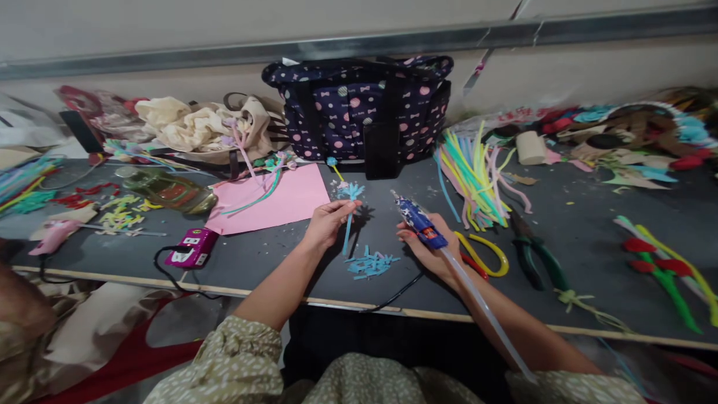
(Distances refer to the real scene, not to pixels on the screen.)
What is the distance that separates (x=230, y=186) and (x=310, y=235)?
13.66 inches

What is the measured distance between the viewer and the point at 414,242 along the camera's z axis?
0.274 meters

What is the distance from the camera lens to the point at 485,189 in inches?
15.71

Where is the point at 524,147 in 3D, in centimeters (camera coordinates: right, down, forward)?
(41.3, -18.1, 49.3)

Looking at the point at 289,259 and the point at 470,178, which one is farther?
the point at 470,178

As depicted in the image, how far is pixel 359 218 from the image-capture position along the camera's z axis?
1.354ft

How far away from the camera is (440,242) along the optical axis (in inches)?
9.29

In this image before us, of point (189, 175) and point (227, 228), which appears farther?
point (189, 175)

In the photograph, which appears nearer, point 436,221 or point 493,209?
point 436,221

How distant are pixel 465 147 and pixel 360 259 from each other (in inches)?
17.91

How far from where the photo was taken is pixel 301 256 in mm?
299

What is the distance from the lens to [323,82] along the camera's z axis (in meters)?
0.321

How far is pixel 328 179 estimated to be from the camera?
476mm

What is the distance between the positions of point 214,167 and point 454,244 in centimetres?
66.4

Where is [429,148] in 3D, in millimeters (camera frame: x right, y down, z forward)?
(185, -189, 503)

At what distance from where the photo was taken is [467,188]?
0.415 m

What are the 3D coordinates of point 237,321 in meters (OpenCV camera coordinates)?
(-0.181, 0.235, 0.263)

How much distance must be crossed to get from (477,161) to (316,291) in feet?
1.661

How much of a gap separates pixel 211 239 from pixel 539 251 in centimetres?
64.9

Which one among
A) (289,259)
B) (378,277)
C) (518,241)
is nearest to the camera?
(289,259)

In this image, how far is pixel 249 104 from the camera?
42.3 centimetres

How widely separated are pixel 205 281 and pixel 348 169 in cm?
45.0

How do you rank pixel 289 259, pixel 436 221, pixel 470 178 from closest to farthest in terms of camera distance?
pixel 436 221
pixel 289 259
pixel 470 178
